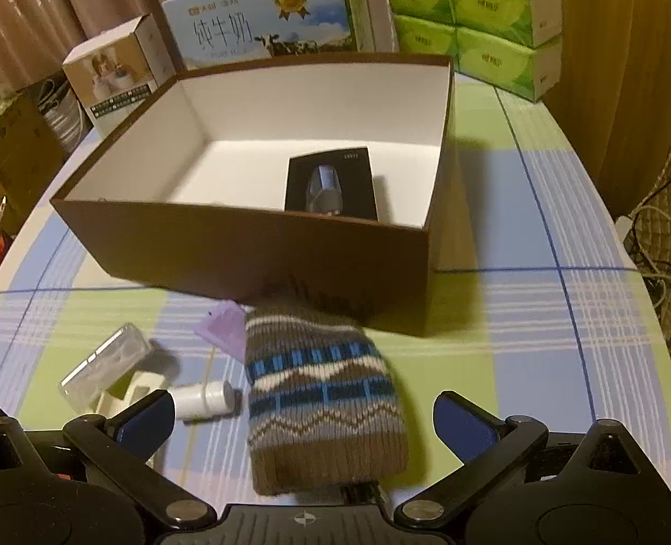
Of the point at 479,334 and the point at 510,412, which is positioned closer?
the point at 510,412

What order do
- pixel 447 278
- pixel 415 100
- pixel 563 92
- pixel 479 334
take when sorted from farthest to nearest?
pixel 563 92
pixel 415 100
pixel 447 278
pixel 479 334

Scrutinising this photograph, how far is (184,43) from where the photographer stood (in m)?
0.515

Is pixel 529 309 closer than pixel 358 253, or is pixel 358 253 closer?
pixel 358 253

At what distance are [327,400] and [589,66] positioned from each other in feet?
2.454

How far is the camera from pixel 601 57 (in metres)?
0.544

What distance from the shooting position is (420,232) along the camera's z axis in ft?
0.689

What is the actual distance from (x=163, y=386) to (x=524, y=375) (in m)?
0.271

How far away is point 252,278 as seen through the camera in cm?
30.3

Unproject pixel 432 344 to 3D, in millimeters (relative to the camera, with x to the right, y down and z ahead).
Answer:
(74, 53, 294)

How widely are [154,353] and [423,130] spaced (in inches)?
14.11

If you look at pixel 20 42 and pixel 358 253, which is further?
pixel 20 42

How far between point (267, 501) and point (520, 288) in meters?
0.254

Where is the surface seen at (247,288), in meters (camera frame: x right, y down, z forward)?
(-0.070, 0.013, 0.319)

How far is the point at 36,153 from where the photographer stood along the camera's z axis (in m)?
1.072

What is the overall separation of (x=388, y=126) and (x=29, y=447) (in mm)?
442

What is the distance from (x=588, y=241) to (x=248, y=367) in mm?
320

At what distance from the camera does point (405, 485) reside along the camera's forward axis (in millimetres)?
231

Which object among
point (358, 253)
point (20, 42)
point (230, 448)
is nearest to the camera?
point (358, 253)

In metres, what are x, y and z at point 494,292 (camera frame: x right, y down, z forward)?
(0.130, 0.015, 0.313)

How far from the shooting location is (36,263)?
44.3 centimetres

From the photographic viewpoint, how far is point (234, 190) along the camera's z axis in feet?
1.465

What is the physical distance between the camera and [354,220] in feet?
0.721
